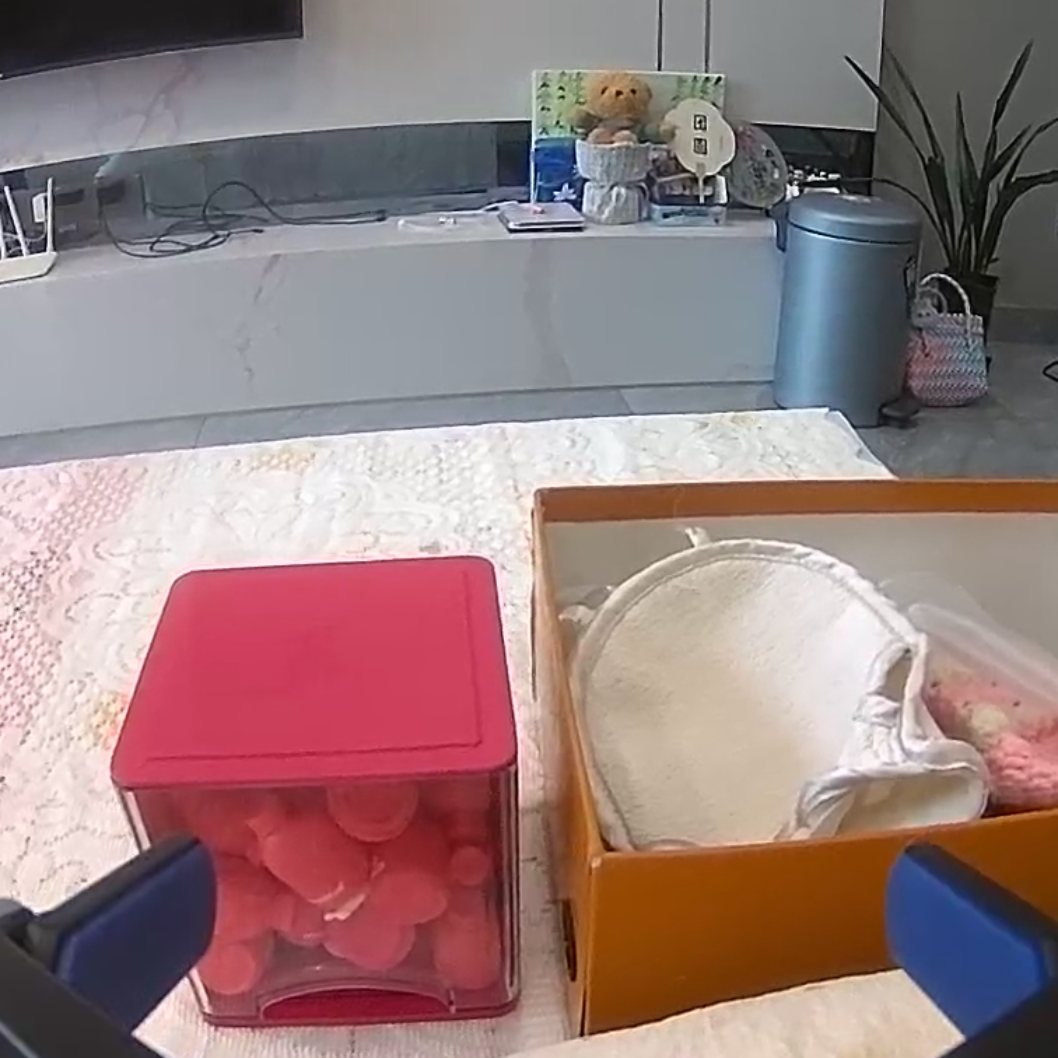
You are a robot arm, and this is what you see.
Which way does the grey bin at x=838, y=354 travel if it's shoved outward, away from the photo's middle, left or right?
Right
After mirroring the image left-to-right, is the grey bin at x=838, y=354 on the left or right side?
Left
